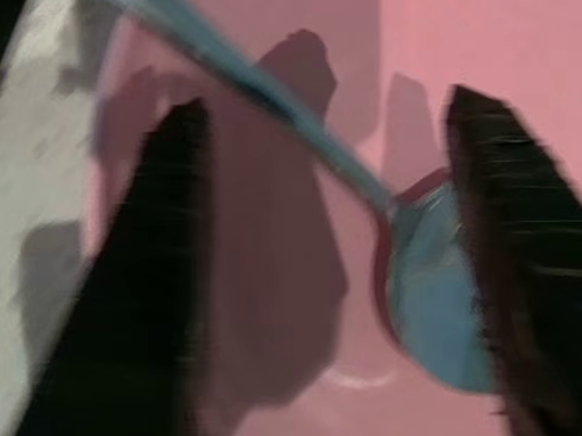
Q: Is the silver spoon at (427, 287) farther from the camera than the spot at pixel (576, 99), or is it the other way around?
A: The spot at pixel (576, 99)
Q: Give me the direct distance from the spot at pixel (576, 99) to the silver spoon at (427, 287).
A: 70 mm
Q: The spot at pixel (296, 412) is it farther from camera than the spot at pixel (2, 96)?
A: Yes
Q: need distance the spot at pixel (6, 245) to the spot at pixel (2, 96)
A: 30 mm
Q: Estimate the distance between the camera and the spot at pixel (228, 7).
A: 155 mm
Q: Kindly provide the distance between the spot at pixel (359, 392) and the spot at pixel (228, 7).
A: 94 mm
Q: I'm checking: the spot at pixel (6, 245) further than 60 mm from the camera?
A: Yes
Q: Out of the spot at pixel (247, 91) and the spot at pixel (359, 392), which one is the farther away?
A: The spot at pixel (359, 392)
